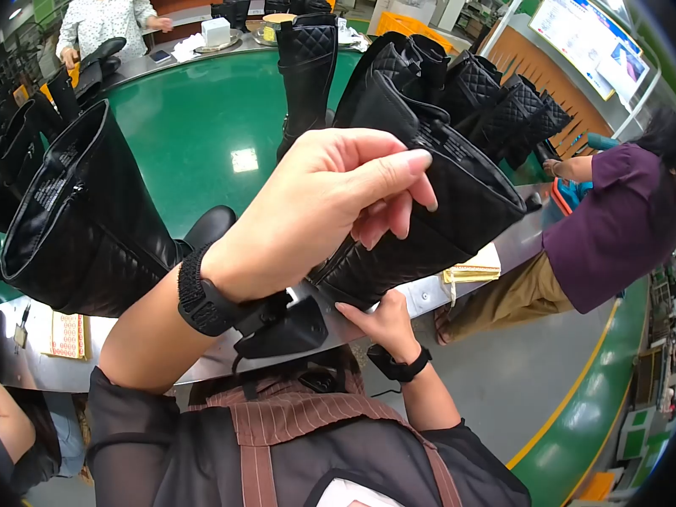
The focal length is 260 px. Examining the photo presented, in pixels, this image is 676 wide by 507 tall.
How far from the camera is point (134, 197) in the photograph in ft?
0.588

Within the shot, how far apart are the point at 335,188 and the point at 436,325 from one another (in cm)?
134.7

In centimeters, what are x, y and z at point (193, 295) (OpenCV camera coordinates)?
(-7.5, 2.2, 11.9)

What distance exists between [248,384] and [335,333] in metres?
0.185

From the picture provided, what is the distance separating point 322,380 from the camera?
0.445 meters

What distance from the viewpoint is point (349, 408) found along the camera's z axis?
229mm

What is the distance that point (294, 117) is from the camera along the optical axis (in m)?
0.394

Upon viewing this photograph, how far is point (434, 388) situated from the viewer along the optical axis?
33.4 cm

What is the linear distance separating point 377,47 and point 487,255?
495 millimetres

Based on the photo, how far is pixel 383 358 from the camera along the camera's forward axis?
0.380 m

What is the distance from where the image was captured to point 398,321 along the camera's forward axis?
1.153 feet

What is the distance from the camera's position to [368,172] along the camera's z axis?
0.119 metres

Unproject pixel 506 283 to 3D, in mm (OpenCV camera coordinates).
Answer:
(626, 114, 810)

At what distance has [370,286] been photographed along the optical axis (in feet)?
1.057

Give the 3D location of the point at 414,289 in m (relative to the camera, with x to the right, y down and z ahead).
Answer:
(0.155, 0.072, 0.502)

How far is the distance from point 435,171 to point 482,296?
1024mm

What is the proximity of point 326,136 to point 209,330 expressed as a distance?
12.5 centimetres

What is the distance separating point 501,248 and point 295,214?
1.593 meters
